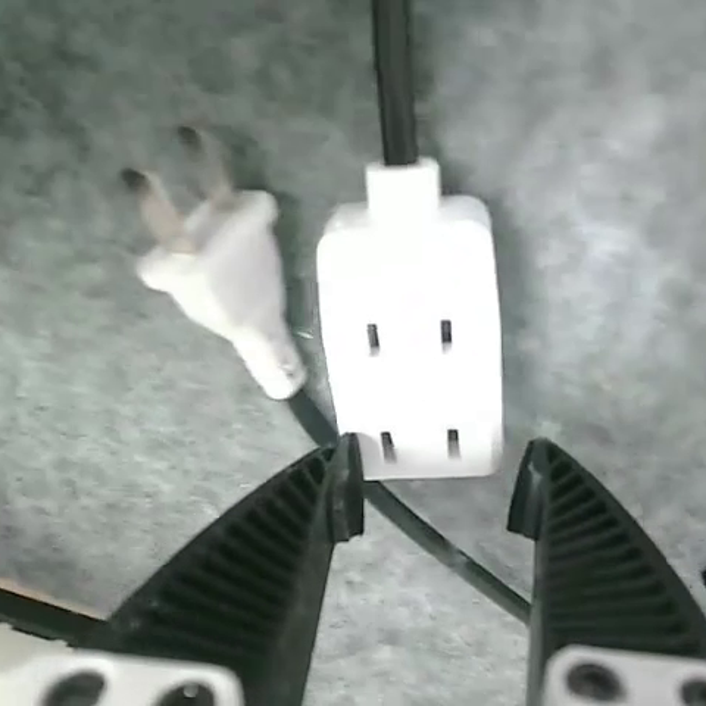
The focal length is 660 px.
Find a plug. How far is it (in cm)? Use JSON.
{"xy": [212, 258], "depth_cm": 10.8}
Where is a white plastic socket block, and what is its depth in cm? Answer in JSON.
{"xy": [409, 287], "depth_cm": 10.5}
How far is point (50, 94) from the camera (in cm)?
11.1
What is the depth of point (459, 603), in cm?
17.0
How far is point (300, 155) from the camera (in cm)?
11.4
